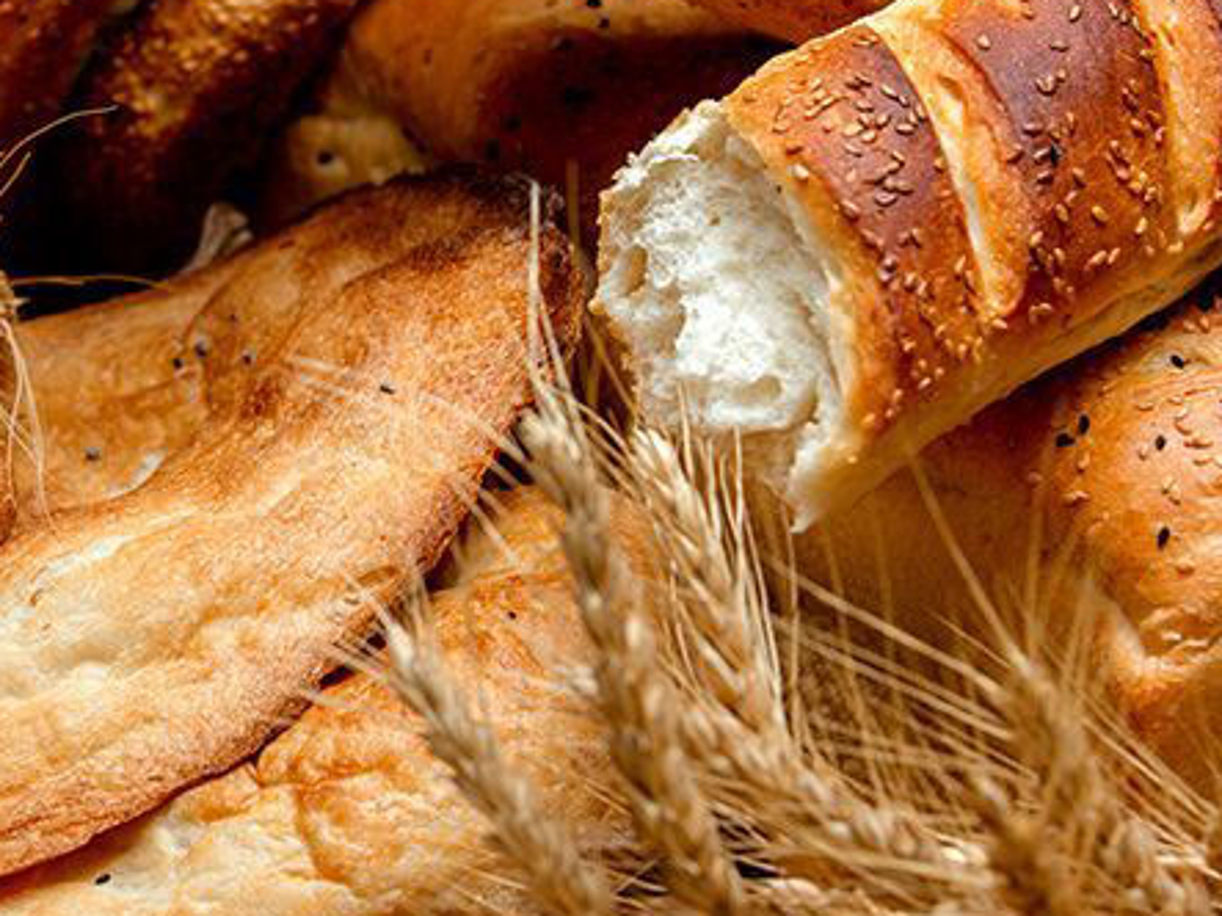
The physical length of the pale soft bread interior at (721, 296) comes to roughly 8.0 cm.
